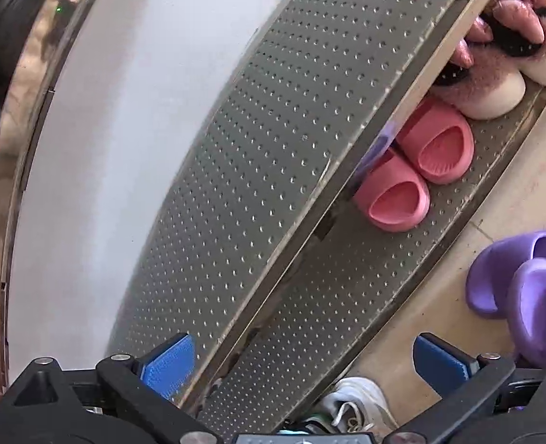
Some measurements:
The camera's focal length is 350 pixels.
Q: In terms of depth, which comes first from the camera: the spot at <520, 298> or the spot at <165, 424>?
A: The spot at <165, 424>
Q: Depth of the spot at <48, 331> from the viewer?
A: 0.651m
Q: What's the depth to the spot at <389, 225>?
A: 0.516m
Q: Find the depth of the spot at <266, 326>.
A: 0.726m
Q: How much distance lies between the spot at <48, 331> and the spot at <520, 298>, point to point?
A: 0.862m
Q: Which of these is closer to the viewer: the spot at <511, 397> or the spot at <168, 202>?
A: The spot at <511, 397>
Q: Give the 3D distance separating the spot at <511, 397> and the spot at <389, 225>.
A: 0.465m
